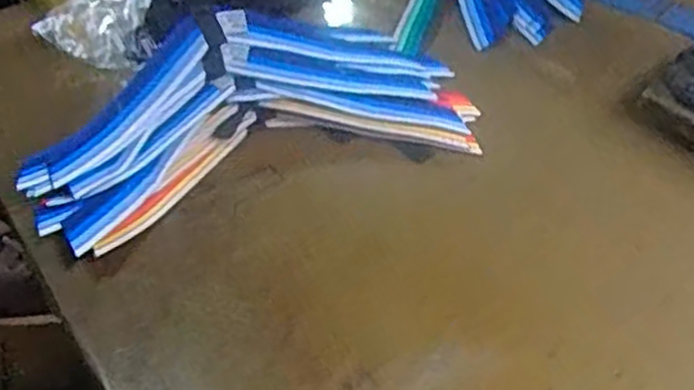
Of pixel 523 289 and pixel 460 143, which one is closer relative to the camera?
pixel 523 289

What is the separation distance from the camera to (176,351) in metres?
0.475

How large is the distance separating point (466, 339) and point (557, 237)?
0.358 ft

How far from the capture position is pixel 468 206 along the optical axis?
544 millimetres

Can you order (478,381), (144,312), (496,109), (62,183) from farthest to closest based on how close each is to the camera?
(496,109)
(62,183)
(144,312)
(478,381)

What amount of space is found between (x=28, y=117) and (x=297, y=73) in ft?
1.169

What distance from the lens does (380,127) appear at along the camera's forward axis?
60.8 centimetres

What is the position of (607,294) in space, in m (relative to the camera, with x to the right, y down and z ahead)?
(0.167, 0.065, 0.484)

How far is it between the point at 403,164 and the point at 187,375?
0.235 metres

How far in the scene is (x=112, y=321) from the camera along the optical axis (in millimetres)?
486

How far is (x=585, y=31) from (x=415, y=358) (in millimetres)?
402

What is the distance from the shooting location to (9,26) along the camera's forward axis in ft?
2.358

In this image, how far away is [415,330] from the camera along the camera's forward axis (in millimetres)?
473

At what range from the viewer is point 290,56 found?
2.106ft

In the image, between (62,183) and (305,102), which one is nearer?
(62,183)

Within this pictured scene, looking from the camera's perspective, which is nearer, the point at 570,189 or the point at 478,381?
the point at 478,381

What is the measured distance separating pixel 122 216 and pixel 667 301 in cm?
38.3

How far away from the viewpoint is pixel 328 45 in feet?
2.154

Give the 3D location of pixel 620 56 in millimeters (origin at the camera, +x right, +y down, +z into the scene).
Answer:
(242, -123, 667)

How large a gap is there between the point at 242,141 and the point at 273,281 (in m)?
0.160

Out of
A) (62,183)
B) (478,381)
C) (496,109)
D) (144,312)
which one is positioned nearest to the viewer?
(478,381)

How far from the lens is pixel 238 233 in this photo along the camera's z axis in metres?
0.546

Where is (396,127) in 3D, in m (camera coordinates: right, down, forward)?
(0.040, -0.056, 0.604)
